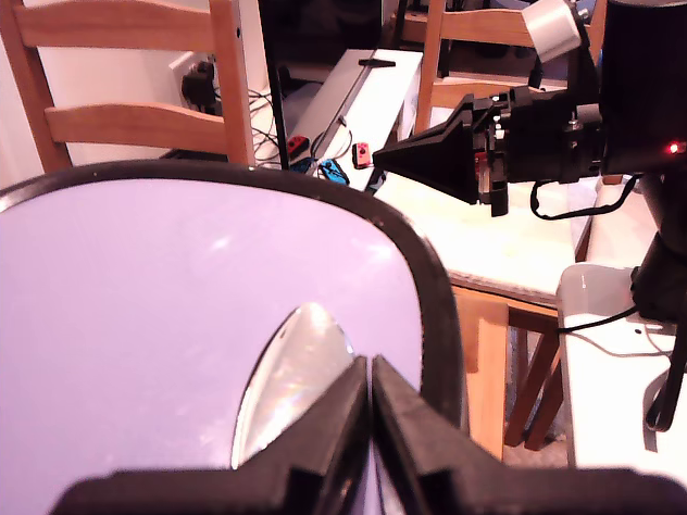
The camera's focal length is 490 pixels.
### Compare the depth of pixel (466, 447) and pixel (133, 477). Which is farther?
pixel (466, 447)

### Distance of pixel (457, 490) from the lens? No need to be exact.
around 6 centimeters

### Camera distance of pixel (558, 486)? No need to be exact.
around 5 centimeters

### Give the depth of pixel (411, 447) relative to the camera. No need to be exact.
around 8 centimeters

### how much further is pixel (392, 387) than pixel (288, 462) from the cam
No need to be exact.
around 3 centimeters

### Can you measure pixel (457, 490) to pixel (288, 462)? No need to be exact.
around 4 centimeters

